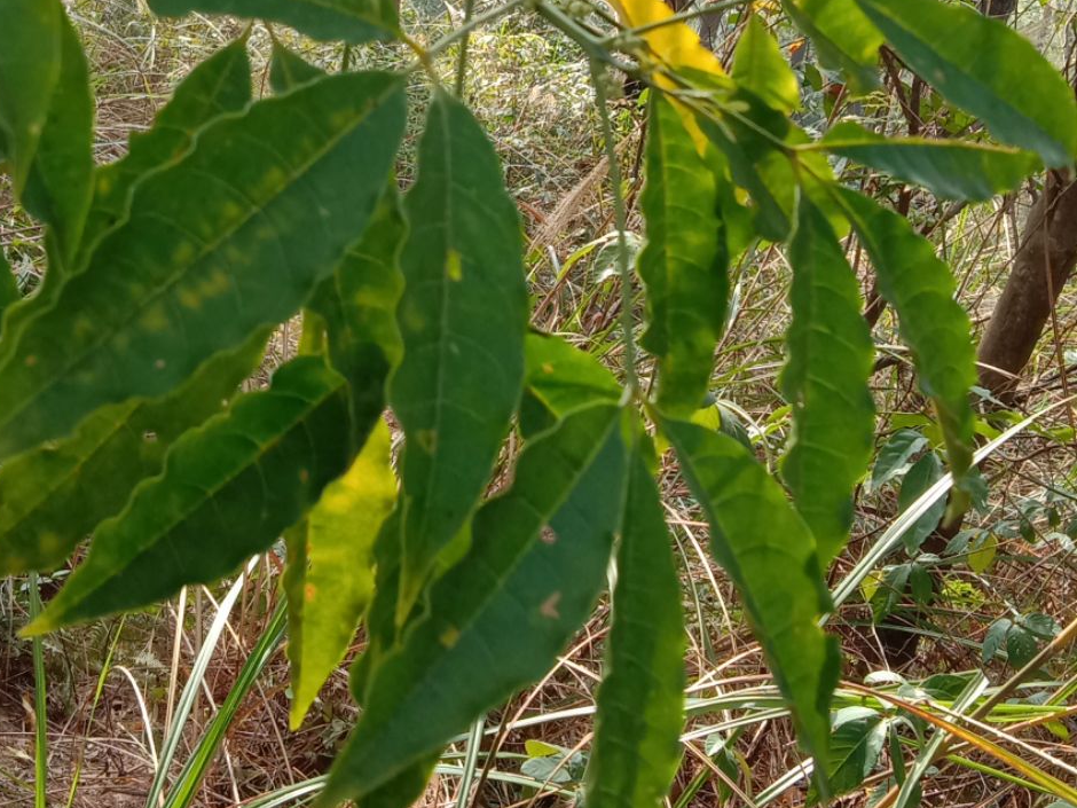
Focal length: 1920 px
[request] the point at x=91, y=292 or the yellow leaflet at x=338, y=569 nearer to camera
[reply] The point at x=91, y=292.
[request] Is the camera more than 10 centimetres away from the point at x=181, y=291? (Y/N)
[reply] Y
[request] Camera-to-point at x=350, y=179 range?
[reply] Close to 28 centimetres.
